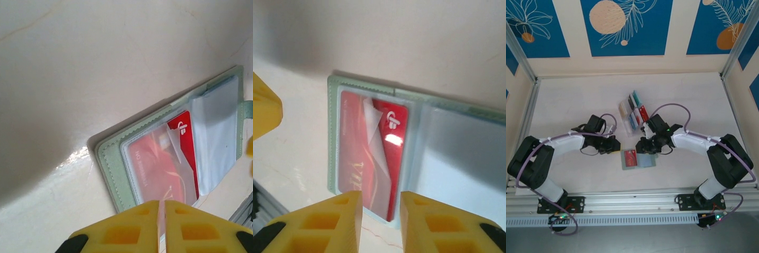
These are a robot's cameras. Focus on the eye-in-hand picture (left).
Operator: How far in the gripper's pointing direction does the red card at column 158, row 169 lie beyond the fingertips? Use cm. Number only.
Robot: 5.4
